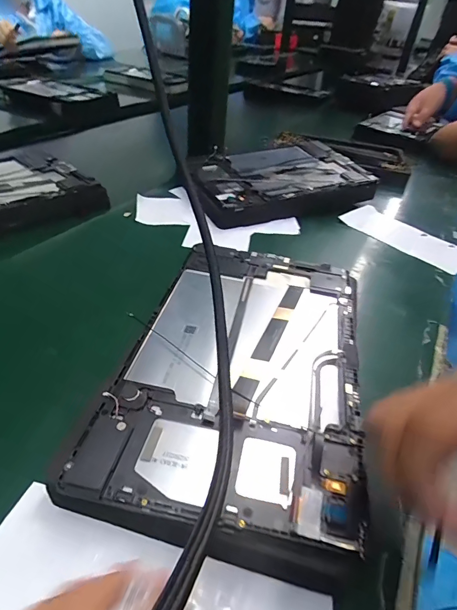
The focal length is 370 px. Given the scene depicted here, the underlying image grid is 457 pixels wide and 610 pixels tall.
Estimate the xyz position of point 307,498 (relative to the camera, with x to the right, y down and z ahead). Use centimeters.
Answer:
(3.9, 9.4, 17.7)

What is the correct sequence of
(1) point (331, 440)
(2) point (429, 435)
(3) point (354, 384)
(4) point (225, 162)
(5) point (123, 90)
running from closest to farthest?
1. (2) point (429, 435)
2. (1) point (331, 440)
3. (3) point (354, 384)
4. (4) point (225, 162)
5. (5) point (123, 90)

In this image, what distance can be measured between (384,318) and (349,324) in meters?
0.08

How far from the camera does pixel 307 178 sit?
507mm

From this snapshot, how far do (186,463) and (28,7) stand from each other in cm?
173.6

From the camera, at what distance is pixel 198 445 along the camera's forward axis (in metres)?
0.20

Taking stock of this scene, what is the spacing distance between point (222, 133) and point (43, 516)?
20.19 inches

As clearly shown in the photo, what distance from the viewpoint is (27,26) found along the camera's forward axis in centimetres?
132.7

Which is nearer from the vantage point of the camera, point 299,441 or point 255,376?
point 299,441

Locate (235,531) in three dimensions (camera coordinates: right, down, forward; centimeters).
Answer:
(0.3, 10.3, 16.6)

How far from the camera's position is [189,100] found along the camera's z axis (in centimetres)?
51.9

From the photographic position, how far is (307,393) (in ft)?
0.75

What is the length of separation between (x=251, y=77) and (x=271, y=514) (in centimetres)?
178.3

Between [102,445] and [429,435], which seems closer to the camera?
[429,435]

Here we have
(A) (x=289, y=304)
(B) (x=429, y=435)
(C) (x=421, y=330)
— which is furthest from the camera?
(C) (x=421, y=330)

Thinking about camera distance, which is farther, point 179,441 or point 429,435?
point 179,441

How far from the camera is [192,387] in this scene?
224mm

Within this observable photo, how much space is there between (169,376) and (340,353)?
11.8 centimetres

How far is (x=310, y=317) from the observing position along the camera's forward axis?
0.28 m

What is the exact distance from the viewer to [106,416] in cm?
20.5

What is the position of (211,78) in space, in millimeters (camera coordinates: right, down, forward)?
(-22, -297, 493)

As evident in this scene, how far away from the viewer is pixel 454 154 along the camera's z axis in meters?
0.73

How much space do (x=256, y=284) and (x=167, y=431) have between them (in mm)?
155
